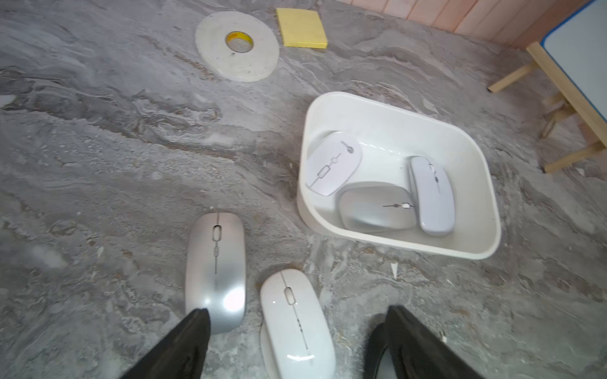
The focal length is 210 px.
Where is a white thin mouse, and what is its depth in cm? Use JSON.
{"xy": [435, 201], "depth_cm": 28.8}
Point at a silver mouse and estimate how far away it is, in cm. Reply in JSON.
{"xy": [216, 271], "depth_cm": 20.0}
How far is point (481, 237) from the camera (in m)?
0.251
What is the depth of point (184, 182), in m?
0.246
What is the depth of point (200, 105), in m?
0.283
